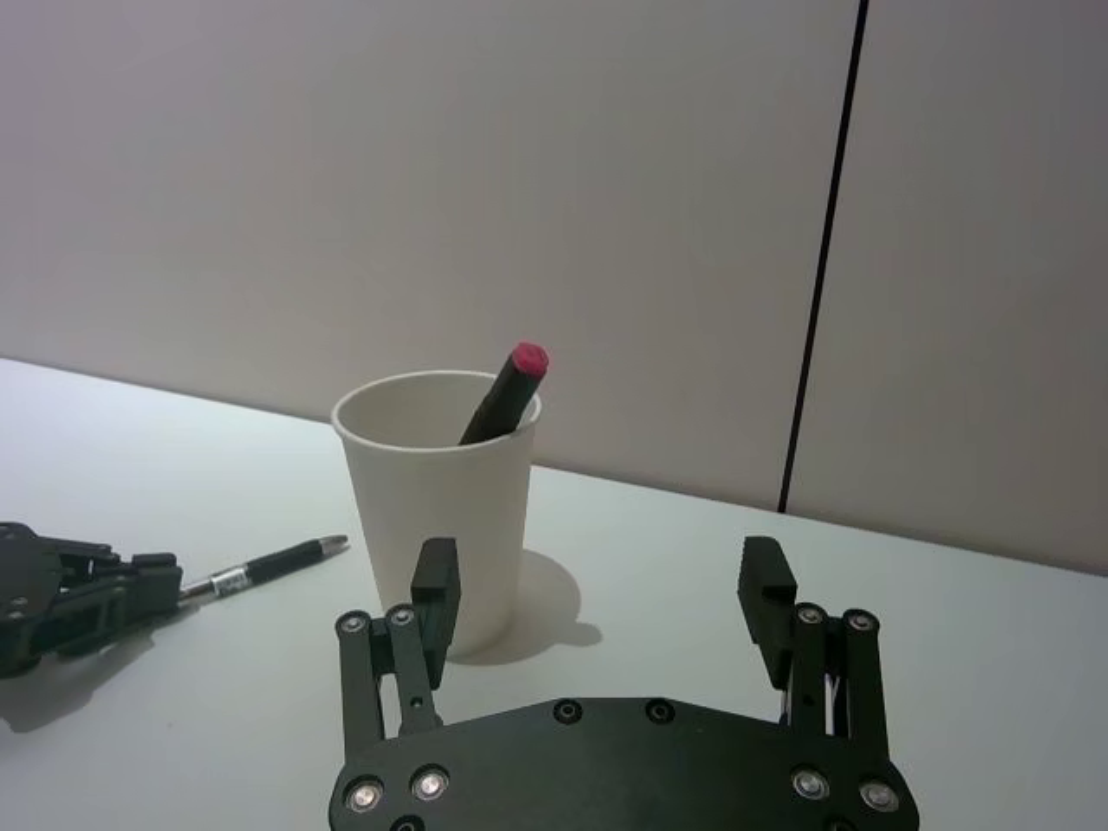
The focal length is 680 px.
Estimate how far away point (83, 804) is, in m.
0.244
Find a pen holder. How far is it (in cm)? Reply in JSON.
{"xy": [433, 504], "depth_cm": 26.8}
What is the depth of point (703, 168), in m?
0.374
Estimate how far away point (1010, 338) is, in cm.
35.2
